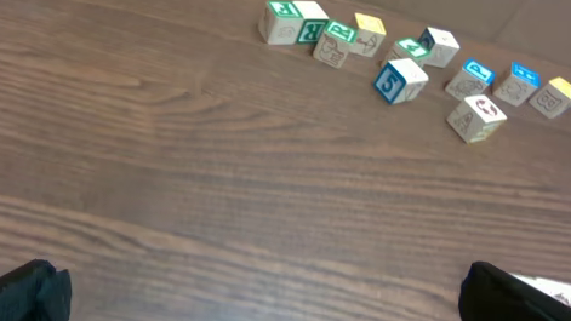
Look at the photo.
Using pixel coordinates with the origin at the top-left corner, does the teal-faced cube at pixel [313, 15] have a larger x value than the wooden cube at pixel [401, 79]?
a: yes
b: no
b
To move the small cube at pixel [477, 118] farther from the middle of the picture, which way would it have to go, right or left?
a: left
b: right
b
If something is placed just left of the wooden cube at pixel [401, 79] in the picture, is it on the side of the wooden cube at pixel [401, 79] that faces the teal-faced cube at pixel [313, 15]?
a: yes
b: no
a
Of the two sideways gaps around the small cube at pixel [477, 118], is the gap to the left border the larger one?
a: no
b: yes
b
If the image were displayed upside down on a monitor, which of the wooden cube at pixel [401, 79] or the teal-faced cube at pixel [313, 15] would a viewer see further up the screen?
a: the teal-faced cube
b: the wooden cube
b
